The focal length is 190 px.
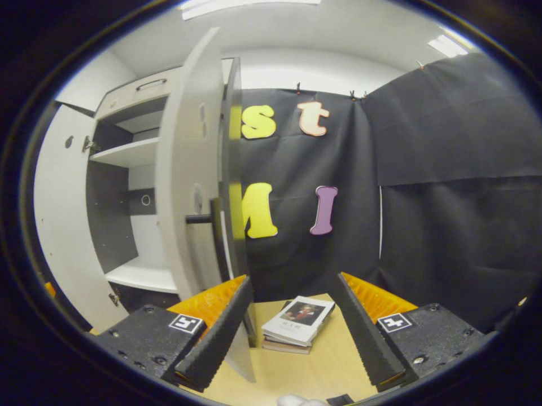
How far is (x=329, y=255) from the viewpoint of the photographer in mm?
954

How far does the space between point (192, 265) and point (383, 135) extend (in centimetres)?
111.6

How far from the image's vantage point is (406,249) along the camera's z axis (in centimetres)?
72.9

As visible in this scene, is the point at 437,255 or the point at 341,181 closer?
the point at 437,255

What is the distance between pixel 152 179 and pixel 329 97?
114.2cm

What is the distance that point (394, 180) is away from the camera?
0.80 m

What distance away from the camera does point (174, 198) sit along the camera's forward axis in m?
0.14

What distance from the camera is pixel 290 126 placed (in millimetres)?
945

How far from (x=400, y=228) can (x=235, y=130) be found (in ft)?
3.09

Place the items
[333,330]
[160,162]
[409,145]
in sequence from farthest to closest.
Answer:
[409,145] > [333,330] > [160,162]

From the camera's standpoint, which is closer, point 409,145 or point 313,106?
point 409,145

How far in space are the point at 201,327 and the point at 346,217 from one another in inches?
39.35

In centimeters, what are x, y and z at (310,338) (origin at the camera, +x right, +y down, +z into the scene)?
(10.9, 48.4, 40.5)

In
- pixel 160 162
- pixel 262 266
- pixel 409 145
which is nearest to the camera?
pixel 160 162

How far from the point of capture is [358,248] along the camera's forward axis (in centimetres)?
94.8

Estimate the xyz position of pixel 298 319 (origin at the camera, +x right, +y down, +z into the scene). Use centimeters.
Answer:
(8.6, 47.2, 51.3)

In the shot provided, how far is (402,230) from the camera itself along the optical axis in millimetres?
764

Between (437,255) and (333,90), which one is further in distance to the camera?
(333,90)

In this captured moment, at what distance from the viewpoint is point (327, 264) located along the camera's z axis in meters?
0.95

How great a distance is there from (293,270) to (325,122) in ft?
3.31

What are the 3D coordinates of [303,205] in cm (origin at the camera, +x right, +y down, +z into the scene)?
(17.2, 1.5, 94.5)

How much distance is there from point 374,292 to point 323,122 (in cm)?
108.0

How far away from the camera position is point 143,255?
0.61m
